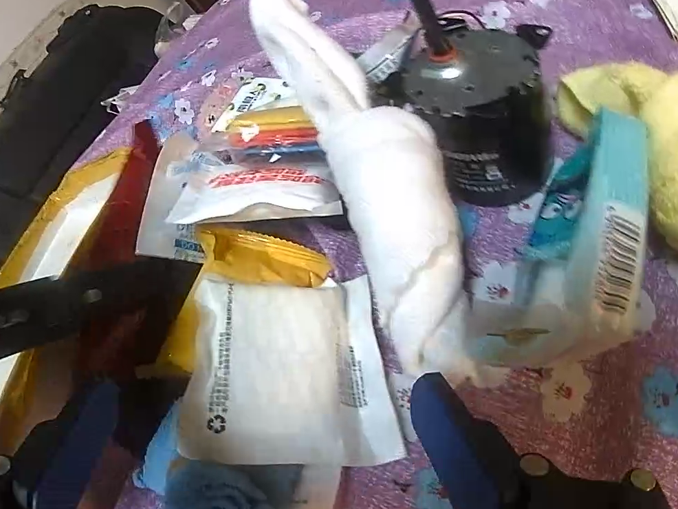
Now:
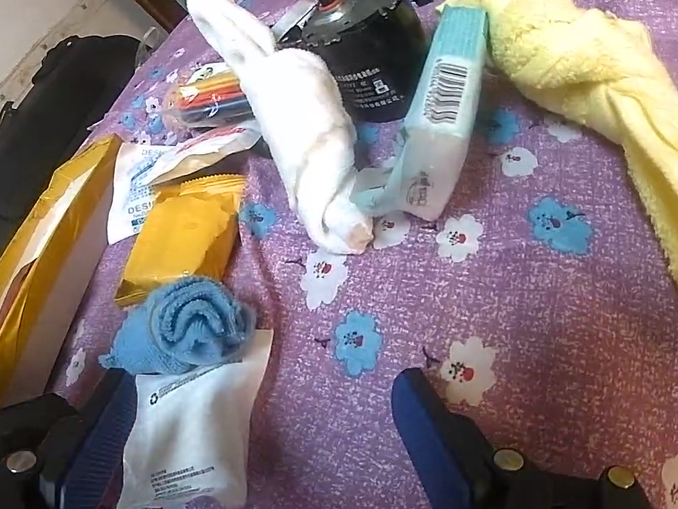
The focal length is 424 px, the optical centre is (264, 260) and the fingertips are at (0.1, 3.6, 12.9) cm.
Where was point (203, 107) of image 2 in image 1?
[264, 148]
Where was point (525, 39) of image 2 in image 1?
out of view
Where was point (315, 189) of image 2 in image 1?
[418, 313]
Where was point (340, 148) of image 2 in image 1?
[450, 262]
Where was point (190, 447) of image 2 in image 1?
out of view
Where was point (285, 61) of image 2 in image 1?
[388, 128]
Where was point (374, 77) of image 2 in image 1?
[490, 162]
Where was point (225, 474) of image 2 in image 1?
out of view
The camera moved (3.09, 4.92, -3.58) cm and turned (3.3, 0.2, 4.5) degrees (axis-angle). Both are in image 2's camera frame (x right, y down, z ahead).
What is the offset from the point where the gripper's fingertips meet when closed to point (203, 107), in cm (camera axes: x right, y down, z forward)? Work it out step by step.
Match in image 1: (264, 148)
Lens distortion: too large to triangulate
Depth by eye ≈ 23.1 cm
Right of the camera ≈ -3.5 cm
Down from the camera ≈ -8.8 cm
From the fingertips = (right, down, depth) - fingertips = (-3.5, -8.8, 23.1) - (0.1, 3.6, 12.9) = (-3.6, -12.4, 10.2) cm
Would the fingertips close on that exact spot? no
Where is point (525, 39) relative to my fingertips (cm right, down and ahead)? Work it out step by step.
Match in image 1: out of view, so can't triangulate
Depth by eye ≈ 11.0 cm
Right of the camera ≈ 8.9 cm
Down from the camera ≈ -7.5 cm
From the fingertips = (right, down, depth) - fingertips = (8.9, -7.5, 11.0) - (0.1, 3.6, 12.9) = (8.8, -11.1, -1.9) cm
Would the fingertips close on that exact spot? no
